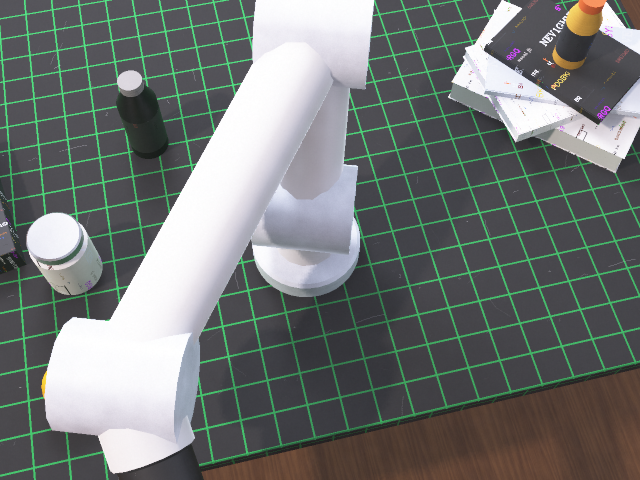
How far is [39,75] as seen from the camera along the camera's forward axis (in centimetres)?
115.2

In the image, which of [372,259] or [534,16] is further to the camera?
[534,16]

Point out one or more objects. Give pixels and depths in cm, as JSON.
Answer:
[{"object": "bottle", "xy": [141, 116], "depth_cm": 100.7}]

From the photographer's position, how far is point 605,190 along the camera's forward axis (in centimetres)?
107.4

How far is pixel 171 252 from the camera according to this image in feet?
2.363

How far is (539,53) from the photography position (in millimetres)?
1082

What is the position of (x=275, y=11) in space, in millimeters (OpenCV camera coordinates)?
(-42, -215, 765)

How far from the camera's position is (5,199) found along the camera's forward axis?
1.052 meters

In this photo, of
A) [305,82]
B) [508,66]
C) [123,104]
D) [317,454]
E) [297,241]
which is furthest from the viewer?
[317,454]

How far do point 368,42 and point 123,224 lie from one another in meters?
0.444

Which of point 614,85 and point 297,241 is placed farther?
point 614,85

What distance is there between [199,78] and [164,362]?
573 millimetres

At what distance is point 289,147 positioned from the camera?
765mm

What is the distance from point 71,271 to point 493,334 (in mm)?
505

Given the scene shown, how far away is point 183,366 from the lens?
698 millimetres

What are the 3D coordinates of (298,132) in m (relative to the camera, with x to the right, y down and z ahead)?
(-0.020, -0.102, 0.771)

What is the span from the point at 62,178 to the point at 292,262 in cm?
33.9

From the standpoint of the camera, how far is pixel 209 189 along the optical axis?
73.4 cm
